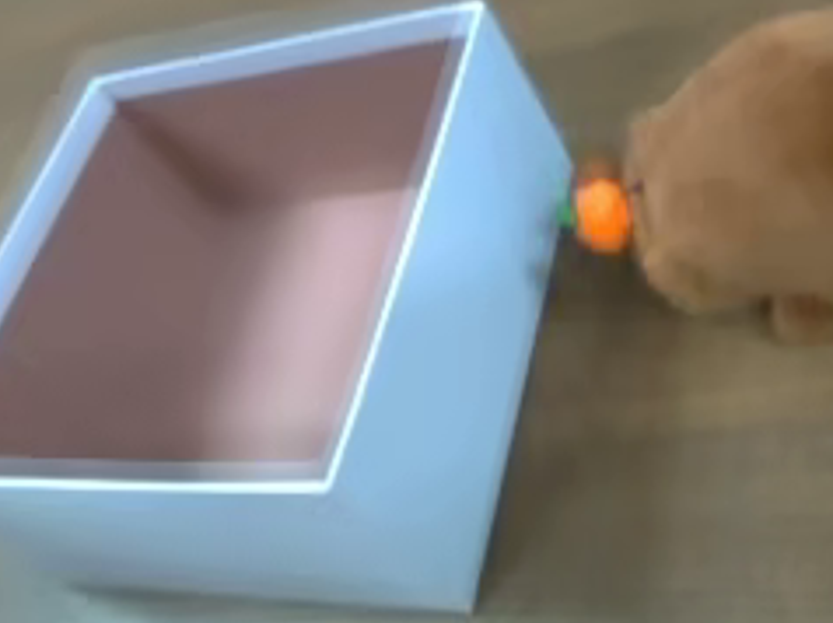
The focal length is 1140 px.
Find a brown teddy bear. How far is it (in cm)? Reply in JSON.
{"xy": [771, 197], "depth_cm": 32.7}
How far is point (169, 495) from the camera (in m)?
0.33
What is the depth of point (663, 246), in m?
0.36
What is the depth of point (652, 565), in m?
0.35
